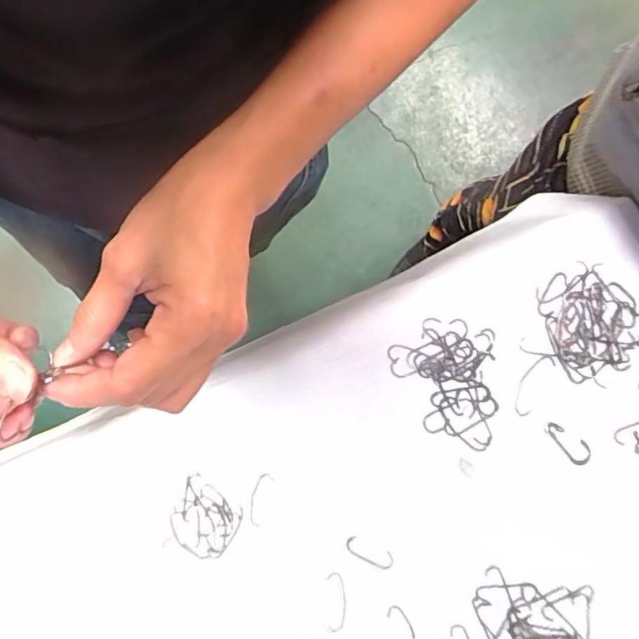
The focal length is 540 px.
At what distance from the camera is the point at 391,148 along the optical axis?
1.262 meters

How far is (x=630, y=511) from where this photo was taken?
0.463 meters

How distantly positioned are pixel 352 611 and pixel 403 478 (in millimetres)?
95

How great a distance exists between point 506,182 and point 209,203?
61.9cm

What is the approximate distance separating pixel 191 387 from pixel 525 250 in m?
0.314

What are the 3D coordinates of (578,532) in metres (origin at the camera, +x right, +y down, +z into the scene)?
(0.175, 0.143, 0.456)

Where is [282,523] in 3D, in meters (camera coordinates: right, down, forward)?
(-0.031, 0.141, 0.421)

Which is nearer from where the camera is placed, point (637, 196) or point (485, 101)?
point (637, 196)

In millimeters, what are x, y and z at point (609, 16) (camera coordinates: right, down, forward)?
(666, -715, 1297)

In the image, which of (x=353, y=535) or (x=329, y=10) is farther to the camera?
(x=353, y=535)

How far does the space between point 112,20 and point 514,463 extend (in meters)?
0.401

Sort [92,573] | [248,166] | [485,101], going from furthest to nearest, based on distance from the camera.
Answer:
[485,101] → [92,573] → [248,166]

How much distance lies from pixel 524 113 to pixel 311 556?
117.5 centimetres

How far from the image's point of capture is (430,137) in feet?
4.130

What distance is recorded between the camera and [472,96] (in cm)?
127.5

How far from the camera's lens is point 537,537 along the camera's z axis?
1.476ft

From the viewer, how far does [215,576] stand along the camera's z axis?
1.347 ft

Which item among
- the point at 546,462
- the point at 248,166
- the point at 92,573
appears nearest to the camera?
the point at 248,166

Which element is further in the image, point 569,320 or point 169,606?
point 569,320

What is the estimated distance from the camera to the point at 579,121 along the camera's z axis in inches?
21.58

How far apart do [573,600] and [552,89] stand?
116.5 centimetres

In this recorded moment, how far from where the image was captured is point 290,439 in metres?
0.424

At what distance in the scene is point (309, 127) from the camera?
25.1 centimetres
